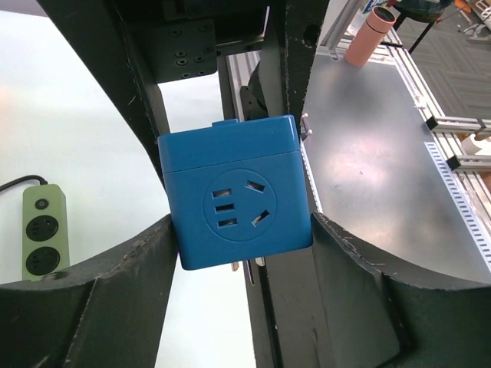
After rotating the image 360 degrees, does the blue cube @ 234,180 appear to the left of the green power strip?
no
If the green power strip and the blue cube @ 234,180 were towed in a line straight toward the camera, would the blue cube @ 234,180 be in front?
yes
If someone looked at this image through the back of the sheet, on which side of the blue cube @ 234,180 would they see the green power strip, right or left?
right
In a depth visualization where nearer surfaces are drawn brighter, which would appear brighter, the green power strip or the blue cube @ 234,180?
the blue cube
